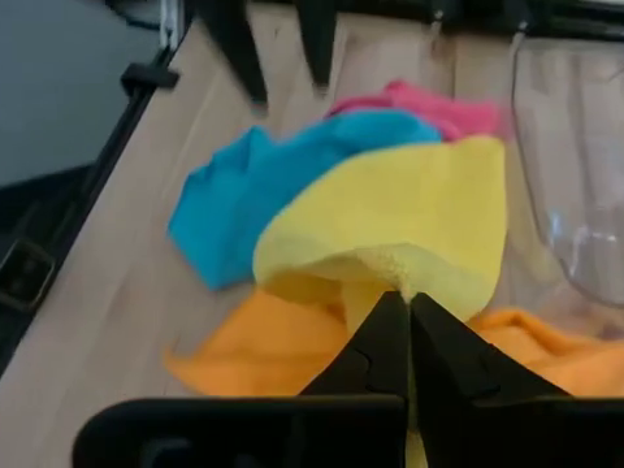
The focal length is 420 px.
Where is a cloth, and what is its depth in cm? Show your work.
Position in the image: (259, 173)
Edge pixels: (182, 251), (377, 111)
Size in the image = sqrt((377 - 182)^2 + (251 - 111)^2) = 240 px
Real size: about 21.2 cm
Depth = focal length * real size / size in the image = 420 * 21.2 / 240 = 37.1 cm
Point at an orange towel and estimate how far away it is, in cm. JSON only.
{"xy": [278, 339], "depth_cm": 33.4}
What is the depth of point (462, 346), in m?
0.07
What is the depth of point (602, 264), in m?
0.40
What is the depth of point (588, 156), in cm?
45.9
